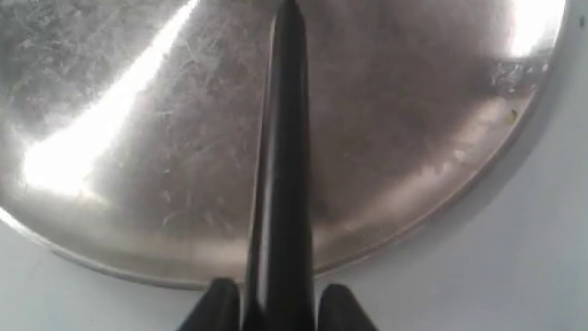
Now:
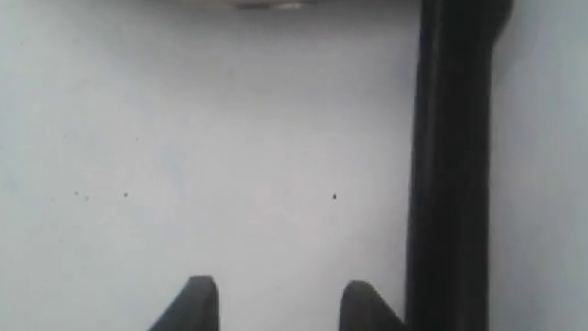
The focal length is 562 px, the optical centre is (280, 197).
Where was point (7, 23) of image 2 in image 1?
[84, 303]
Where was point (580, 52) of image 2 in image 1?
[509, 286]
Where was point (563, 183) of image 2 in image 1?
out of view
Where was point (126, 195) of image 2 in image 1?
out of view
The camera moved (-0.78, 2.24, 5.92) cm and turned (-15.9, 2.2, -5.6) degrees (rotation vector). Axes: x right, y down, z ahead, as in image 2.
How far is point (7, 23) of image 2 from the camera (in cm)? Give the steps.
Same point in image 1: (84, 303)
Lens distortion: small
Without the rotation = (84, 303) rotated by (15.9, -2.2, 5.6) degrees = (59, 125)
Parallax in y = 125 - 23 = 102 px
Pixels from centre = 125 - 197 = -72 px
Depth = (focal length * move down - pixels from centre * move ahead) / parallax = (562 * 2.24 - (-72) * 5.92) / 102 = (1258.88 - (-426.24)) / 102 = 1685.12 / 102 = 16.5 cm
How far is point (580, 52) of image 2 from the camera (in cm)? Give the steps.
Same point in image 1: (509, 286)
Lens distortion: small
Without the rotation = (509, 286) rotated by (15.9, -2.2, 5.6) degrees = (480, 149)
Parallax in x = 480 - 580 = -100 px
Pixels from centre = 480 - 280 = 200 px
Depth = (focal length * move right - pixels from centre * move ahead) / parallax = (562 * (-0.78) - 200 * 5.92) / (-100) = (-438.36 - 1184) / (-100) = -1622.36 / (-100) = 16.2 cm
